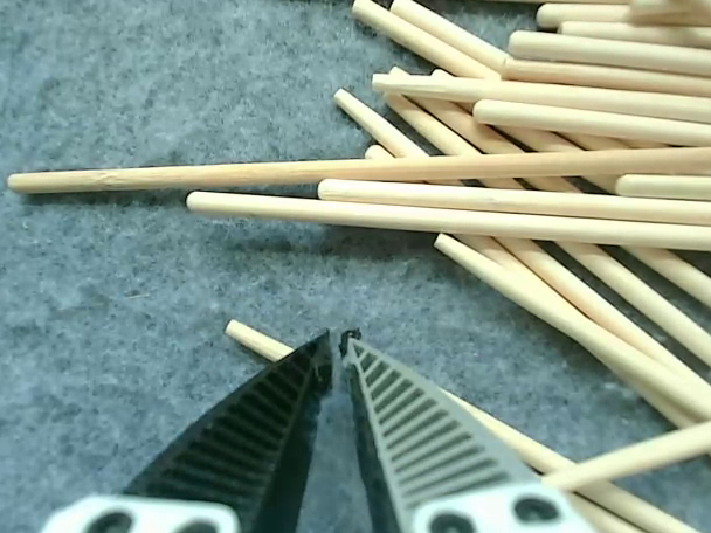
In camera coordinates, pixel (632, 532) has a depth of 120 millimetres.
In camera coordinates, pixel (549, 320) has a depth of 124 millimetres.
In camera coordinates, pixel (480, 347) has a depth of 132 millimetres.
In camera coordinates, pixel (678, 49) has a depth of 124 millimetres.
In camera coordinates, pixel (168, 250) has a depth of 141 millimetres.
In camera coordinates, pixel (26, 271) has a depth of 144 millimetres.
